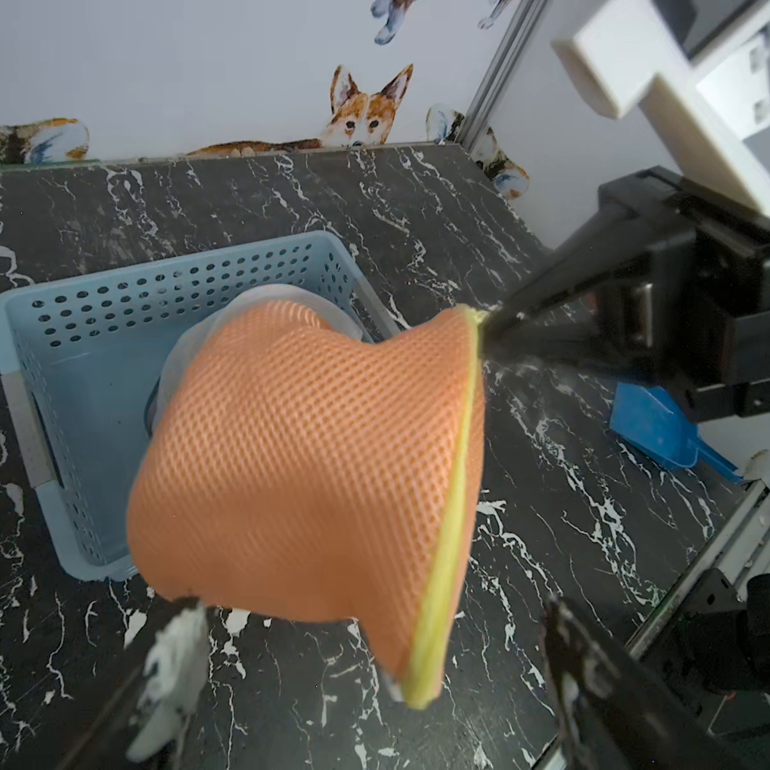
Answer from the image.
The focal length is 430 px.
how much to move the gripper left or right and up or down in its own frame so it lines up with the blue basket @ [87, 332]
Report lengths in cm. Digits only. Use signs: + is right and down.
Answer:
-24.4, 4.6
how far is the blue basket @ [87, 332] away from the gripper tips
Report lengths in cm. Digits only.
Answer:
37.3
